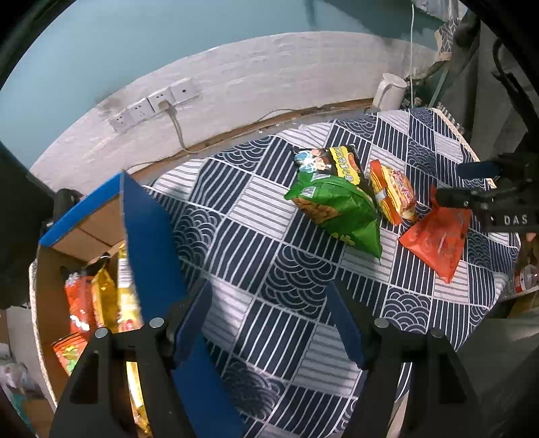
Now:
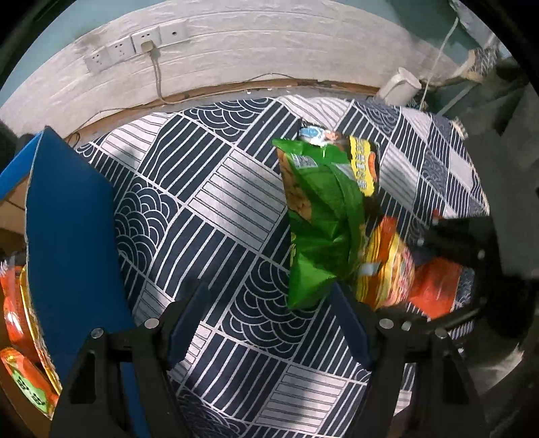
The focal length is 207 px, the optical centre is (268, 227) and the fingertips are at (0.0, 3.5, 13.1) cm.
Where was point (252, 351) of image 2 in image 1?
[284, 313]
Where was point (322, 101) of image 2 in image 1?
[310, 128]
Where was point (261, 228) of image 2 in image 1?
[280, 224]
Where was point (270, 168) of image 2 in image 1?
[280, 184]
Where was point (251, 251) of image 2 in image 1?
[276, 240]
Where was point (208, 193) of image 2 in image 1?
[240, 207]
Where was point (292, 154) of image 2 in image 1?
[293, 173]
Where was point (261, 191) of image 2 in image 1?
[277, 200]
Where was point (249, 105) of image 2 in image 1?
[257, 144]
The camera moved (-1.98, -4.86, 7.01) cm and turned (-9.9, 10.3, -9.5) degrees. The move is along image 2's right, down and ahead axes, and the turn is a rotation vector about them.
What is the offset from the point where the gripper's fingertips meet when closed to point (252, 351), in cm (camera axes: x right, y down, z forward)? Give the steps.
Match in image 1: (284, 313)
Lens distortion: too large to triangulate
Depth: about 14.9 cm
Right of the camera: about -1.3 cm
Down from the camera: about 10.3 cm
Offset = (right, down, depth) - fingertips = (-1.3, 10.3, 14.9) - (0.0, 3.5, 13.1) = (-1.3, 6.8, 1.8) cm
Would closing now pinch that exact spot? no
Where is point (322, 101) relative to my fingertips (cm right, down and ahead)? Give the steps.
Match in image 1: (310, 128)
Lens distortion: large, but it has little effect on this depth
Corrected for the turn = (310, 128) rotated by (9.9, -10.3, 9.5) degrees = (294, 90)
Shift in x = 294 - 322 = -28 px
Pixels from centre = 294 - 268 = 26 px
Depth = (focal length * move right - pixels from centre * move ahead) / shift = (207 * (-1.98) - 26 * 7.01) / (-28) = (-409.86 - 182.26) / (-28) = -592.12 / (-28) = 21.1 cm
Right of the camera: about 6.6 cm
Down from the camera: about -15.2 cm
Offset = (right, down, depth) - fingertips = (6.6, -15.2, 21.1) - (0.0, 3.5, 13.1) = (6.6, -18.7, 8.0) cm
Would closing now pinch that exact spot? no
